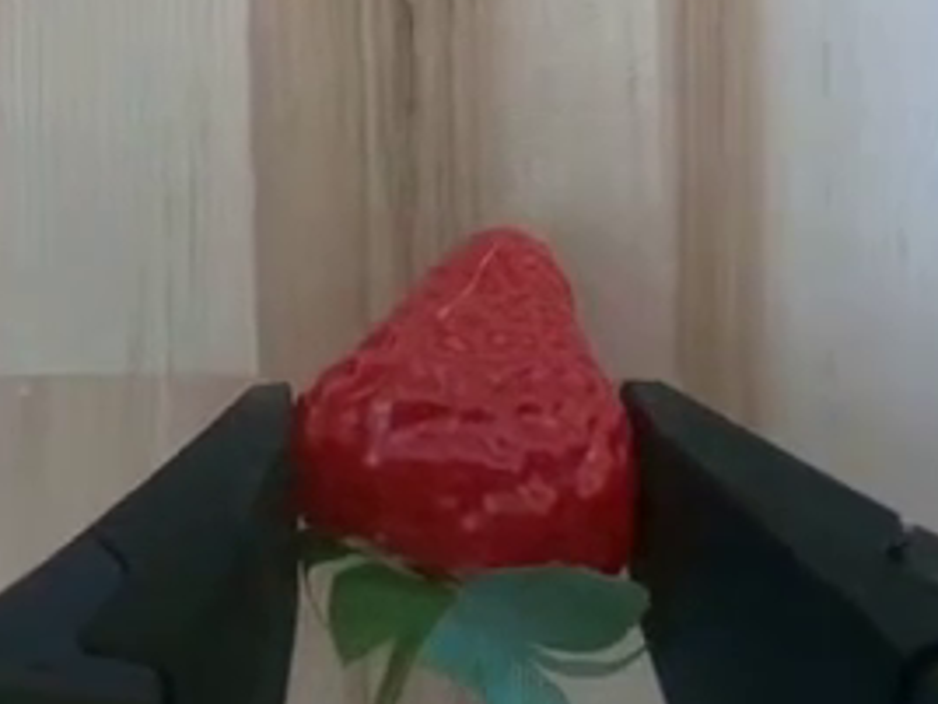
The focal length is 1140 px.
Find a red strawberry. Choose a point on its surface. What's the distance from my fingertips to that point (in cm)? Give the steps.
Where the fingertips would meet: pixel (461, 427), depth ≈ 10.9 cm
Red strawberry: pixel (460, 439), depth ≈ 9.0 cm
Ahead = object depth - fingertip depth = 9.0 - 10.9 = -1.9 cm
Right of the fingertips ≈ -0.2 cm
Down from the fingertips ≈ -0.2 cm
Straight-line distance = √(ahead² + right² + down²) = √((-1.9)² + (-0.2)² + (-0.2)²) = 1.9 cm
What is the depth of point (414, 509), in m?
0.090
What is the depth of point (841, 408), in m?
0.110
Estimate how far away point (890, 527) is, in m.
0.074
